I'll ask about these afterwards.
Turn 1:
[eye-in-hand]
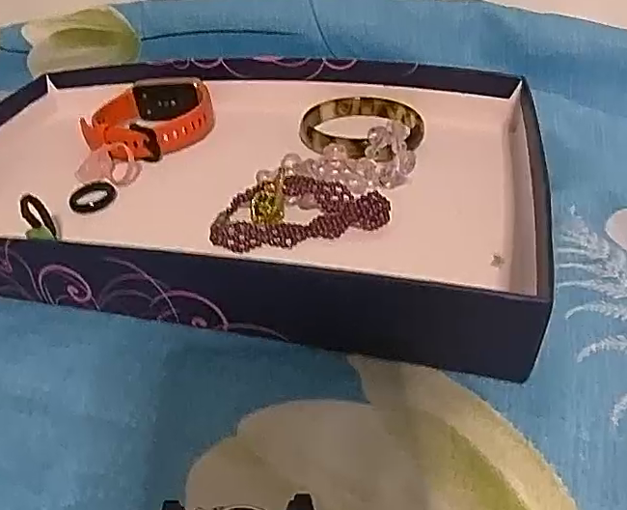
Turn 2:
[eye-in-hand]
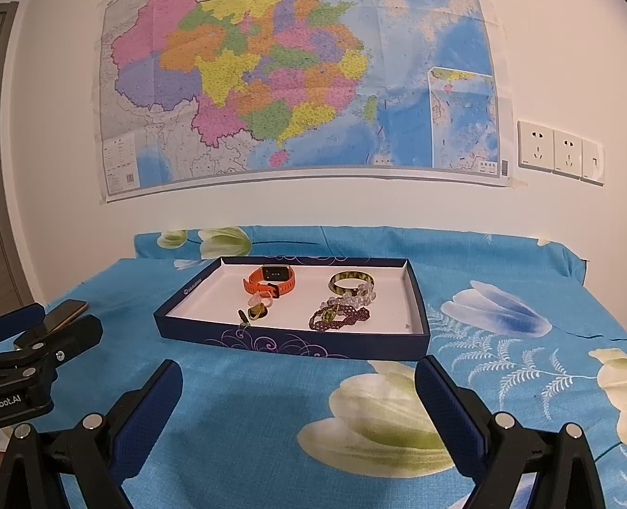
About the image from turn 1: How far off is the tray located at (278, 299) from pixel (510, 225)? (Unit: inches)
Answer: approximately 4.4 in
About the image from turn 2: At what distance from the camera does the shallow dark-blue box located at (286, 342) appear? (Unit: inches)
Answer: approximately 10.3 in
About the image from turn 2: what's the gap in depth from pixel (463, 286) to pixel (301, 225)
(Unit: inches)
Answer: approximately 6.8 in
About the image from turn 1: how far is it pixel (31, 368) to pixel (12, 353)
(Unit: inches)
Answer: approximately 0.5 in
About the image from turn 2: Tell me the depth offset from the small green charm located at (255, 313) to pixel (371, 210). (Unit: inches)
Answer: approximately 7.0 in
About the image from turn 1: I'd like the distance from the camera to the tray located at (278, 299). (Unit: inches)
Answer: approximately 6.7 in
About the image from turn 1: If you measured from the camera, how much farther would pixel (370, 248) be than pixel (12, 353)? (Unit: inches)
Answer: approximately 1.4 in
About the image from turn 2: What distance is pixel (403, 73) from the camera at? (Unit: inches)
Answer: approximately 16.2 in
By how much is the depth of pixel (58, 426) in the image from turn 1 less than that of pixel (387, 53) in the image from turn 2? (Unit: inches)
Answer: 9.6 in
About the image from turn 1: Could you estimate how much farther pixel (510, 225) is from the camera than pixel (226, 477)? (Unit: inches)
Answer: approximately 3.5 in
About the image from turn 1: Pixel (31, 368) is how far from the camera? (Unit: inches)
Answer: approximately 7.0 in
